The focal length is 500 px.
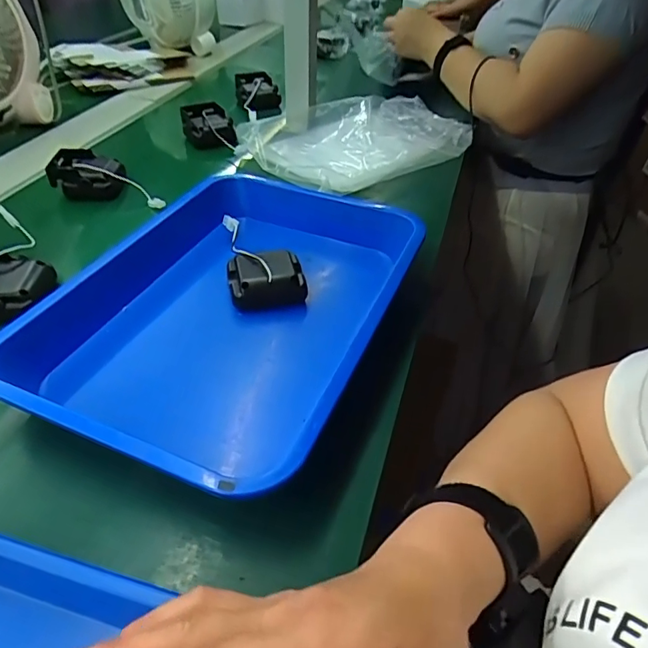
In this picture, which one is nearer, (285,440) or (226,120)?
(285,440)

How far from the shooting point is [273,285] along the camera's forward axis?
0.47 m

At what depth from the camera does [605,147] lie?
0.84 meters

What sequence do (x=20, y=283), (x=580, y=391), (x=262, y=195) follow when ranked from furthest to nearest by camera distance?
1. (x=262, y=195)
2. (x=20, y=283)
3. (x=580, y=391)

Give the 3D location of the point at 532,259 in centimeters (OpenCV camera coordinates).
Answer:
(41.6, -12.9, 100.3)

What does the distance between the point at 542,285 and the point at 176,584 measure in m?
0.96

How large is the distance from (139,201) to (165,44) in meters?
0.63

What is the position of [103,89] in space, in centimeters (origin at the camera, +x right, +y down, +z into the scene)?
(-41.3, -43.9, 93.7)

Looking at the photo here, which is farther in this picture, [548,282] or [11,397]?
[548,282]

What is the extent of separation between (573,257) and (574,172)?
195 millimetres

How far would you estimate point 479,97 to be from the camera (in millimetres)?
800

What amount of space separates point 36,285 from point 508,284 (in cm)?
87.2

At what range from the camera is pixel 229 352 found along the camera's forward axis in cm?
43.1

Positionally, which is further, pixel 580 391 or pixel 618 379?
pixel 580 391

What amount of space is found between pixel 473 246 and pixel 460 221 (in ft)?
0.20

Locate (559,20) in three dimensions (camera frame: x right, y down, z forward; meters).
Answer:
(0.347, -0.448, 0.739)

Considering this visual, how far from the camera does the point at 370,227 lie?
555mm

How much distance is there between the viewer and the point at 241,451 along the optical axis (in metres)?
0.36

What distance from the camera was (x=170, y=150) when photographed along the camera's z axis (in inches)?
50.98

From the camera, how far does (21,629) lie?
28.2 centimetres

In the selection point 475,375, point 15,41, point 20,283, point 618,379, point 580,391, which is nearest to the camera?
point 618,379

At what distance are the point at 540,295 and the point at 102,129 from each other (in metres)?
0.90

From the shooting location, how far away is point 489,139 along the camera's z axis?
0.85 metres
